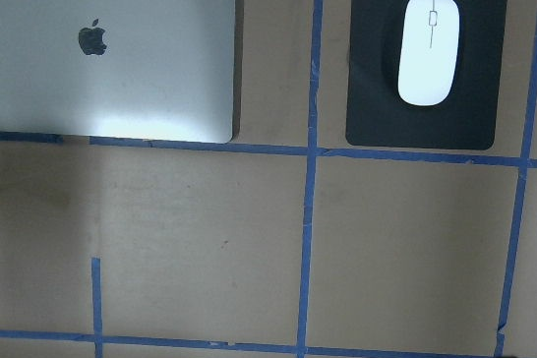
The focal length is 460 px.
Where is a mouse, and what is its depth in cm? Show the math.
Pixel: (429, 49)
Edge pixels: (402, 47), (456, 53)
Apparent span = √((456 - 402)² + (53 - 47)²) = 54 px
True span ≈ 5.7 cm
Distance = focal length · true span / apparent span = 460 · 5.7 / 54 = 48.6 cm
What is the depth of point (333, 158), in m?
0.516
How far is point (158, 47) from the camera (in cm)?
49.1
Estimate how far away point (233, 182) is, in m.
0.522
